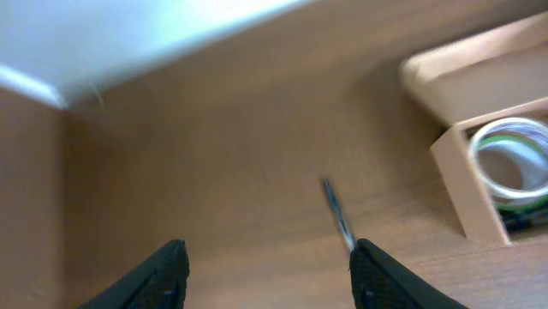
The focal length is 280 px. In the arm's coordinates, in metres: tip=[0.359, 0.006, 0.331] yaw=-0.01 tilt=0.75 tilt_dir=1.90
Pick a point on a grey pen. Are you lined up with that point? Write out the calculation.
Grey pen: at (334, 202)
Going straight down, the gripper lands at: (340, 231)
Gap right in the image: about -0.007 m
Gap up in the image: about 0.043 m
Image right, in the arm's axes = (cos(yaw), sin(yaw)) = (cos(-0.01), sin(-0.01)) = (1.000, -0.010)
Image up, in the arm's axes = (-sin(yaw), cos(yaw)) = (0.010, 1.000)
Move = gap right * image right + gap up * image up = -0.007 * (1.000, -0.010) + 0.043 * (0.010, 1.000) = (-0.007, 0.043) m
Target = tip + move = (0.359, 0.006) + (-0.007, 0.043) = (0.352, 0.049) m
Length of the move = sqrt((-0.007)^2 + 0.043^2) = 0.044 m
Lined up (within 0.02 m)? 0.044 >= 0.02, so no
